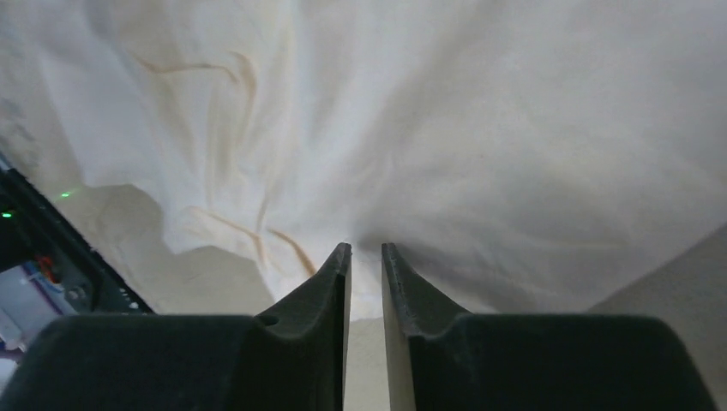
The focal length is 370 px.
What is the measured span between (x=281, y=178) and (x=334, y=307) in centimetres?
9.2

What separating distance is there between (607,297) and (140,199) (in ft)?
0.86

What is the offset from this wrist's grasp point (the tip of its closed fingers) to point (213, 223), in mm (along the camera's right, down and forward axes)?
(-84, -9, 54)

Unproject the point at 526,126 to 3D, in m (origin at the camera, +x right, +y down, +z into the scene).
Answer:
(0.046, -0.025, 0.109)

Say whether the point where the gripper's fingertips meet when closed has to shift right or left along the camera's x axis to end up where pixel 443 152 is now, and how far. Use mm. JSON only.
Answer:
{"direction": "right", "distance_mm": 26}

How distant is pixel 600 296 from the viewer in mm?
120

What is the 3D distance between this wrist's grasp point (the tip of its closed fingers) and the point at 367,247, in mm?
9

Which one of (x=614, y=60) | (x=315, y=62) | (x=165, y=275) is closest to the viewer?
(x=614, y=60)

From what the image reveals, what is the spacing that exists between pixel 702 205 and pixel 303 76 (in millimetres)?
129

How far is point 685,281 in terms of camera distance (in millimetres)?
106

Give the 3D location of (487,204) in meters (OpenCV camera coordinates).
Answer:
(0.039, -0.003, 0.124)

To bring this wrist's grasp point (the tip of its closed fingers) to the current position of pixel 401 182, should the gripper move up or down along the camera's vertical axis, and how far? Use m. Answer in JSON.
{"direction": "up", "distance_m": 0.026}

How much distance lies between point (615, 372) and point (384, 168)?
4.41 inches

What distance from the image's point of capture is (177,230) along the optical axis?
0.749ft

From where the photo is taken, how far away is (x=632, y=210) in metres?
0.10

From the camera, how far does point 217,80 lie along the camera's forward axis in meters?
0.16

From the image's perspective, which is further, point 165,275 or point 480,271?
point 165,275

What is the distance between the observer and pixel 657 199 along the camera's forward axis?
0.329 feet

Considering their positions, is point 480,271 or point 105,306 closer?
point 480,271

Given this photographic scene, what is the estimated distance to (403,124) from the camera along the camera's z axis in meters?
0.13

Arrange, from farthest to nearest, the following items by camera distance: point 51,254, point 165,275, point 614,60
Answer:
point 51,254, point 165,275, point 614,60

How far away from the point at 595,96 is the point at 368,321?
0.441ft

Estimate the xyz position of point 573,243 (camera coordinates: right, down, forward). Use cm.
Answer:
(6.4, 1.0, 11.6)

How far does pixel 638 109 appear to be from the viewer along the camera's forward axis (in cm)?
9.4

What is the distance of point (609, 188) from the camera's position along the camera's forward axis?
4.13 inches

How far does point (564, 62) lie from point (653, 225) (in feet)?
0.17
